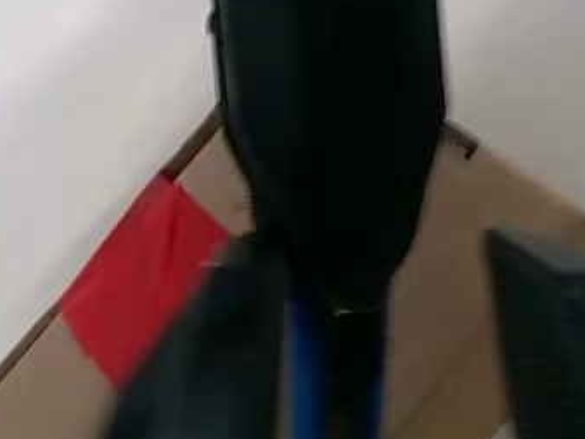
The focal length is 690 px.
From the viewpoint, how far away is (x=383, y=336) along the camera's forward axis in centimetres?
10.0

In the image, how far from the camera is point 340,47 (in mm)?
84

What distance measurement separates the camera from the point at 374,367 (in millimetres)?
100

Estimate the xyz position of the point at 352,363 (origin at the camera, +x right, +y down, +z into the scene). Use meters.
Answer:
(0.009, 0.021, 0.098)

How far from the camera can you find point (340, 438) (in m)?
0.101

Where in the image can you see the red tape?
(144, 275)

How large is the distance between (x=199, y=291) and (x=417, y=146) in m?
0.033

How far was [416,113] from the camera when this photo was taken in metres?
0.086

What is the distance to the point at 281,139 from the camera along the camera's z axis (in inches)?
3.38

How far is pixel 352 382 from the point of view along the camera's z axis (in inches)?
3.90

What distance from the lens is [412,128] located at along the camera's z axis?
0.284 feet

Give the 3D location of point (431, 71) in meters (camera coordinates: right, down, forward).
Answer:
(0.018, -0.019, 0.087)

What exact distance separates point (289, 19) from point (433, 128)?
23mm
